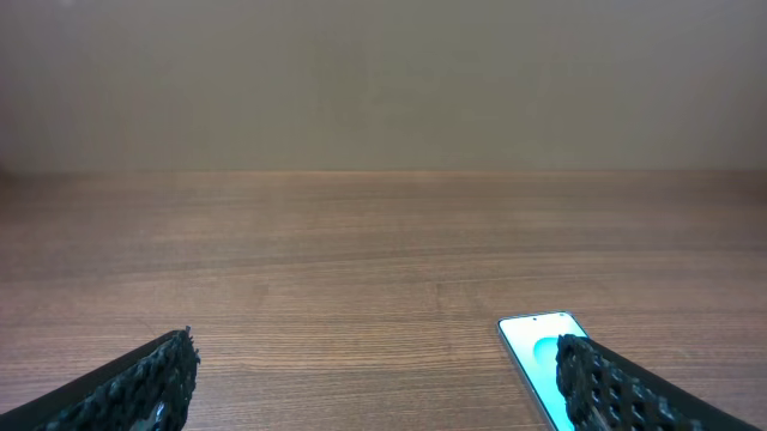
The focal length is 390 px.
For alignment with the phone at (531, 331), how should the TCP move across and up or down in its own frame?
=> right by 12.3 centimeters / down by 15.5 centimeters
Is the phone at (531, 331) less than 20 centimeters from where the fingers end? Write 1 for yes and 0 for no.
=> 0
